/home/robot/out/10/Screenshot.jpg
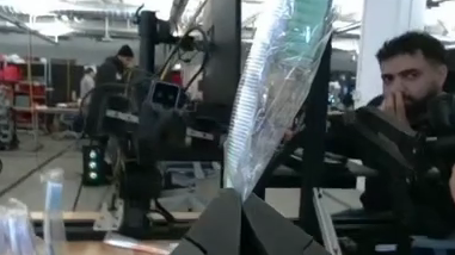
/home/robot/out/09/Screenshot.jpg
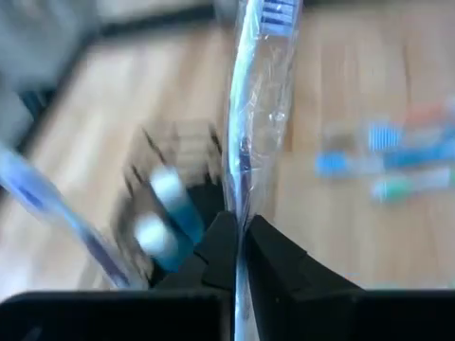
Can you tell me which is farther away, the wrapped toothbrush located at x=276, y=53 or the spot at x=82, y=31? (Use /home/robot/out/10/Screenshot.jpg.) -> In terms of distance to the camera, between the wrapped toothbrush located at x=276, y=53 and the spot at x=82, y=31 the larger belongs to the spot at x=82, y=31.
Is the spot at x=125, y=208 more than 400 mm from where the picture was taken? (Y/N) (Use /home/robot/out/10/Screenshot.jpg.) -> Y
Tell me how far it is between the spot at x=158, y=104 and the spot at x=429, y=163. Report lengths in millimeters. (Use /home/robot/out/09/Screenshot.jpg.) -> The 3D distance between the spot at x=158, y=104 and the spot at x=429, y=163 comes to 345 mm.
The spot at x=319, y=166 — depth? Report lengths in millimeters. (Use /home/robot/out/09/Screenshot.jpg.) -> The camera is separated from the spot at x=319, y=166 by 344 mm.
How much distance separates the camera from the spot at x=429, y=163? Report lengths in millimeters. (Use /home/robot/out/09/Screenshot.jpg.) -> From the lens, the spot at x=429, y=163 is about 314 mm away.
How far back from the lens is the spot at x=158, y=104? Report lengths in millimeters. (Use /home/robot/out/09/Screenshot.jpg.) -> The picture puts the spot at x=158, y=104 at a depth of 452 mm.
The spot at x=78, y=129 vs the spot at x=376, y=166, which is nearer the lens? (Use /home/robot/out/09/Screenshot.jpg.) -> For the spot at x=78, y=129 versus the spot at x=376, y=166, closer to the camera is the spot at x=376, y=166.
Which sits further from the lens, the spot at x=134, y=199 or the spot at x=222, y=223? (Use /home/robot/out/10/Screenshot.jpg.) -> Of the spot at x=222, y=223 and the spot at x=134, y=199, the one sitting further away is the spot at x=134, y=199.
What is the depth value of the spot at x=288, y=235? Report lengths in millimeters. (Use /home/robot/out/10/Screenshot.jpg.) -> The camera sees the spot at x=288, y=235 at a depth of 77 mm.
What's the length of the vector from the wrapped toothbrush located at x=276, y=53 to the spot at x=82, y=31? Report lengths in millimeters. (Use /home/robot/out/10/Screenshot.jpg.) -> The straight-line distance between the wrapped toothbrush located at x=276, y=53 and the spot at x=82, y=31 is 4862 mm.
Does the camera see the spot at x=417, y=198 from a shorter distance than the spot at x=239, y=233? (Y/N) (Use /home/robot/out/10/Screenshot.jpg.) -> N
